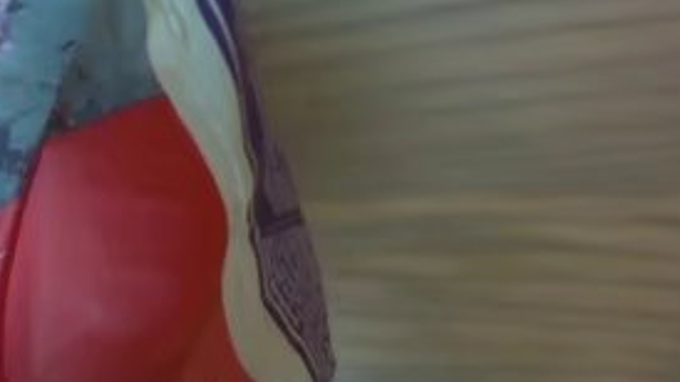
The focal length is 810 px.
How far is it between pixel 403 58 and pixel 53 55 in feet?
0.49

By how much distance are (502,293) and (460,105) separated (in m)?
0.06

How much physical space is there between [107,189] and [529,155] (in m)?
0.17

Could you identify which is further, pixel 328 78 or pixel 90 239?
pixel 328 78

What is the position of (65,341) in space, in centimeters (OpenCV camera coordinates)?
(-3.0, 1.6, 8.3)

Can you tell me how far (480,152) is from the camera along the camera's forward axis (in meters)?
0.24

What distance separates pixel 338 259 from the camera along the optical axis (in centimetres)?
24.6

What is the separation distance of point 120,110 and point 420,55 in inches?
5.86

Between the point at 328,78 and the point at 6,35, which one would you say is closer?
the point at 6,35

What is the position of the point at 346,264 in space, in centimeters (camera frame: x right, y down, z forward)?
(0.1, 2.2, 24.6)

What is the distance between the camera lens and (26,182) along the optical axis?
9.1cm

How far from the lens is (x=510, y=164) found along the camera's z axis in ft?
0.80

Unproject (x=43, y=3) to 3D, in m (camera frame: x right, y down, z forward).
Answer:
(-0.036, -0.023, 0.095)

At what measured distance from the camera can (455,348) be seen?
253mm

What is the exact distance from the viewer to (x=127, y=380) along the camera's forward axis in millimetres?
81

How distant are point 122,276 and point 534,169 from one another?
0.571ft

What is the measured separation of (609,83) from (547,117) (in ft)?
0.06

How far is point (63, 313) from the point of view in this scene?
0.08m

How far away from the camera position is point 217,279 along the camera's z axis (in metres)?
0.09

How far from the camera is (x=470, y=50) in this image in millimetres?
235

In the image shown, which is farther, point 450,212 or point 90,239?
point 450,212
